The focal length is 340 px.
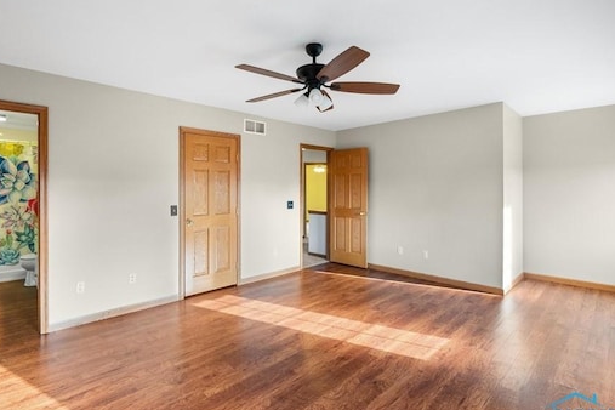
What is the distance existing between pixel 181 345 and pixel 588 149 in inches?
219

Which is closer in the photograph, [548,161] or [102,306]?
[102,306]

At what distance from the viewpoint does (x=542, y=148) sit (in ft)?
16.6

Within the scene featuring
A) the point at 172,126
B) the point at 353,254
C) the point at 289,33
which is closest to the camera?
the point at 289,33

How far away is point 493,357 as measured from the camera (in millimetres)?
2816

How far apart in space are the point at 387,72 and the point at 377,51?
490 millimetres

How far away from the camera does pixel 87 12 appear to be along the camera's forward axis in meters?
2.05

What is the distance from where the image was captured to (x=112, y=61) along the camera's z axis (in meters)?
2.83

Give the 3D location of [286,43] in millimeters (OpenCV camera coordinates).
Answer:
(-162, -1232, 2519)

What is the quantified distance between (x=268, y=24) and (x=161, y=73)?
1456mm

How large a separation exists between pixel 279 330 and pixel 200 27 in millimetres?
2671

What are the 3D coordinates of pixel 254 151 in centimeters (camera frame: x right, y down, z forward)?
(-79, -80, 492)

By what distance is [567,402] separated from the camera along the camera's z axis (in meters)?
2.26

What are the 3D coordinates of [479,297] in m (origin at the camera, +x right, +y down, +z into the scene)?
(2.11, 1.13, 4.35)

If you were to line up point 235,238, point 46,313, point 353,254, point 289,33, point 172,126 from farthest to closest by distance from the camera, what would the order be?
point 353,254 → point 235,238 → point 172,126 → point 46,313 → point 289,33

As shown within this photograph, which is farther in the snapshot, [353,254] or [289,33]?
[353,254]

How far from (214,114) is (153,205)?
143 cm

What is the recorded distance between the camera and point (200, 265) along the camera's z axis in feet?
14.4

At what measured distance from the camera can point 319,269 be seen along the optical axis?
19.0 feet

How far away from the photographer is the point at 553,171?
500cm

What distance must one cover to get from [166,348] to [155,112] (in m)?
2.57

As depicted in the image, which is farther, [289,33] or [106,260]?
[106,260]

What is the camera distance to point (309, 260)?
6.56m
